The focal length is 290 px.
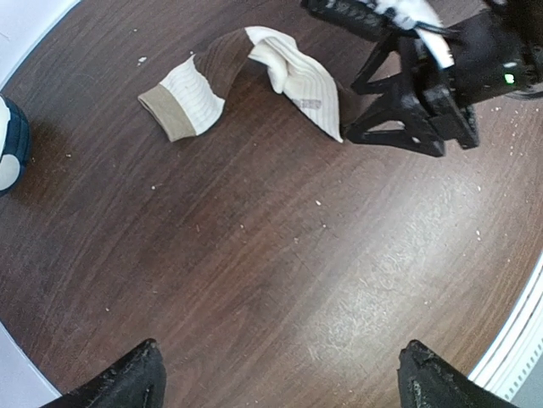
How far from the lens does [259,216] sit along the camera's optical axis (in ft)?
0.830

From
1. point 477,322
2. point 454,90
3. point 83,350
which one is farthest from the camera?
point 477,322

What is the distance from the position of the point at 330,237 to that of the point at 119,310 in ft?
0.709

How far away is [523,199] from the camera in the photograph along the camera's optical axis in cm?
27.8

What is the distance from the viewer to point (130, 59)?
0.825 feet

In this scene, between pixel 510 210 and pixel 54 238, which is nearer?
pixel 54 238

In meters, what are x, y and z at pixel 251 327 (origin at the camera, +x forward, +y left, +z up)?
(0.247, 0.025, -0.105)

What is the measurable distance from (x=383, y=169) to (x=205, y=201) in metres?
0.170

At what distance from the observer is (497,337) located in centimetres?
26.6

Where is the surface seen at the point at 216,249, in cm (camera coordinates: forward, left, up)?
(24.9, 5.5, -3.3)

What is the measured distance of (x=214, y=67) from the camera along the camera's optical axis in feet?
0.709

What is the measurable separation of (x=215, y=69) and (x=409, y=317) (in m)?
0.297

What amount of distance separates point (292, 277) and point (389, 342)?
0.125m

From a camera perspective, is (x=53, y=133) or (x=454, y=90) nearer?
(x=454, y=90)

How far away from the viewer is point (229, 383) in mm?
242

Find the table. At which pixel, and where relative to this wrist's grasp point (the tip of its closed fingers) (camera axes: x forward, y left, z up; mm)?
(254, 280), offset (157, 22, -8)

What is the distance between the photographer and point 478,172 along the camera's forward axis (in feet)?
0.897

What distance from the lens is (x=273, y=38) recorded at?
18.9 cm
